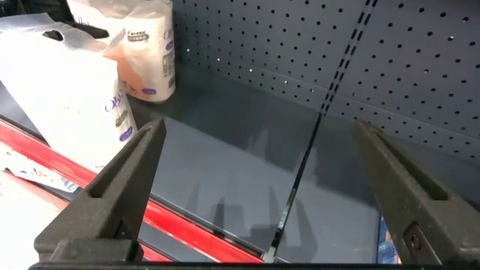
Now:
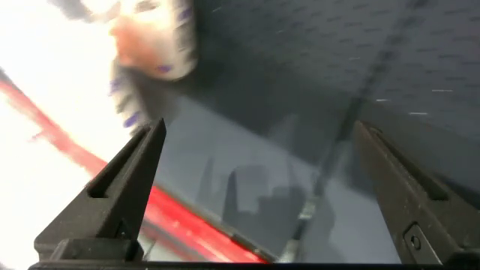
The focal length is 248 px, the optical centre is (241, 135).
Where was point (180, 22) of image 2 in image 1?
[167, 50]
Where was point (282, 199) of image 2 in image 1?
[264, 200]
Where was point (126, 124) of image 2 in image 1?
[121, 138]
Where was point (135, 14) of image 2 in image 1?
[127, 44]
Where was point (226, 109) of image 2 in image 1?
[209, 126]
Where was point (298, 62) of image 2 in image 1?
[270, 85]
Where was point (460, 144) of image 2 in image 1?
[406, 146]
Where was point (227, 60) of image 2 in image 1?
[207, 84]
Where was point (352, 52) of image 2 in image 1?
[314, 75]
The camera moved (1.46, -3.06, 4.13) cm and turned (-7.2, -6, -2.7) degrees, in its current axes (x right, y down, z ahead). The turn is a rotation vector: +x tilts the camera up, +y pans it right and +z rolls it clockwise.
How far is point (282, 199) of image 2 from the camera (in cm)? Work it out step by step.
Match in image 1: (264, 200)
Lens distortion: small
Without the rotation = (264, 200) rotated by (7.2, 6, 2.7) degrees = (287, 170)
Disparity in y = 170 - 199 = -29 px
Pixels from centre = 170 - 135 = 35 px
Depth = (focal length × move down - pixels from centre × move ahead) / disparity = (248 × (-3.06) - 35 × 4.13) / (-29) = (-758.88 - 144.55) / (-29) = -903.43 / (-29) = 31.2 cm
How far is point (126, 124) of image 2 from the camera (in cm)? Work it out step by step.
Match in image 1: (121, 138)
Lens distortion: small
Without the rotation = (121, 138) rotated by (7.2, 6, 2.7) degrees = (152, 102)
Disparity in x = 152 - 126 = 26 px
Pixels from centre = 152 - 241 = -89 px
Depth = (focal length × move right - pixels from centre × move ahead) / disparity = (248 × 1.46 - (-89) × 4.13) / 26 = (362.08 - (-367.57)) / 26 = 729.65 / 26 = 28.1 cm
